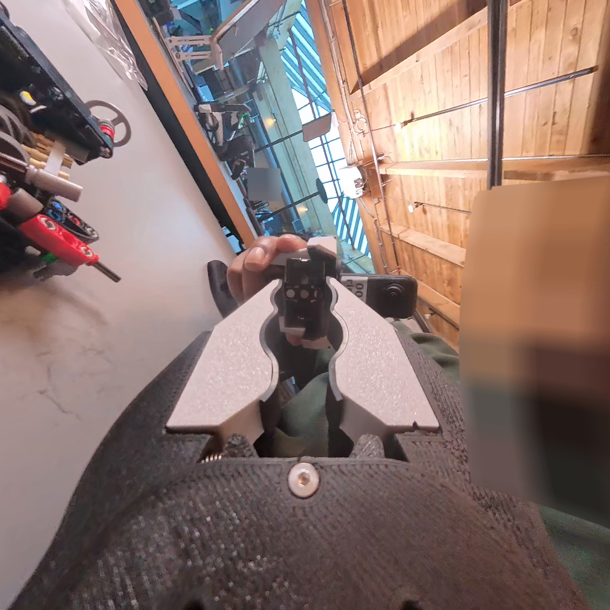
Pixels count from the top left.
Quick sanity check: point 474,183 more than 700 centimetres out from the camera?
no

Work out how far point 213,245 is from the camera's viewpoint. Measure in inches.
It's about 18.6 inches away.

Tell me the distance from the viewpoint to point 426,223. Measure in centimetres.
It's 461.0 centimetres away.

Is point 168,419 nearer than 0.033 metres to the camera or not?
no

